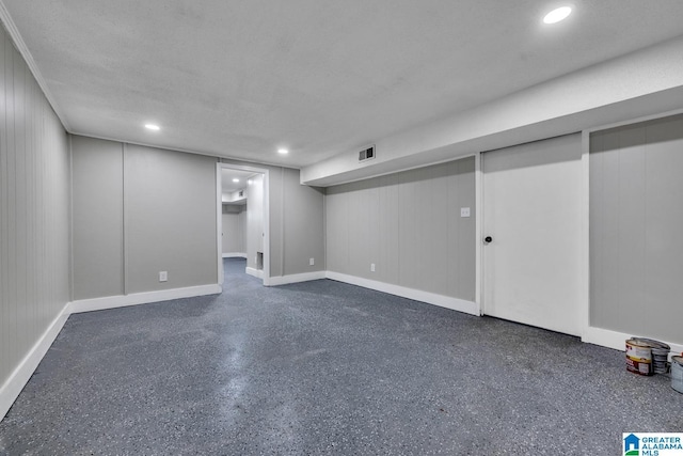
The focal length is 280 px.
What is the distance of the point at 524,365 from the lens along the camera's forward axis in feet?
7.34

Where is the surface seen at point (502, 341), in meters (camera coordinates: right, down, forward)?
(1.56, 1.10, 2.74)

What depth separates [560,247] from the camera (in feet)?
9.50

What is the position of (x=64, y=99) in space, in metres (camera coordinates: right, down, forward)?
(-2.67, -1.23, 2.71)

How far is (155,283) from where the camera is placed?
13.8 ft

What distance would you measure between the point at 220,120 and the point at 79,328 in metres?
2.76

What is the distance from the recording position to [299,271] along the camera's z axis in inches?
226

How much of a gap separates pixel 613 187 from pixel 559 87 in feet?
3.50

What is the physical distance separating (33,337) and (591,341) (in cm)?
482

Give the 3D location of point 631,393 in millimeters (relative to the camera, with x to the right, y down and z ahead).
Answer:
(1912, 1091, 1856)

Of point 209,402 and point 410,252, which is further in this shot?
point 410,252

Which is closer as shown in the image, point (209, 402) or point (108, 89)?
point (209, 402)

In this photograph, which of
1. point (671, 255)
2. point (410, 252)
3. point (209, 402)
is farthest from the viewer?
point (410, 252)

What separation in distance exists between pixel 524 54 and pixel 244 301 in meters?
4.23

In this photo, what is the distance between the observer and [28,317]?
6.97ft

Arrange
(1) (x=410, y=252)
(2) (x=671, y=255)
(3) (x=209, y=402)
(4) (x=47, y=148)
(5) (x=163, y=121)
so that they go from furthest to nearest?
(1) (x=410, y=252), (5) (x=163, y=121), (4) (x=47, y=148), (2) (x=671, y=255), (3) (x=209, y=402)

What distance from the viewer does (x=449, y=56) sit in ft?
6.64

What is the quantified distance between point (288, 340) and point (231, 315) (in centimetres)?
117

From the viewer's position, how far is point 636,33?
1774mm

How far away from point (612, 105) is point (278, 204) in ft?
15.4

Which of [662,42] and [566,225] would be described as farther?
[566,225]

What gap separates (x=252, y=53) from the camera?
6.57 ft

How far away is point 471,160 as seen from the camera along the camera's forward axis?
3639 millimetres
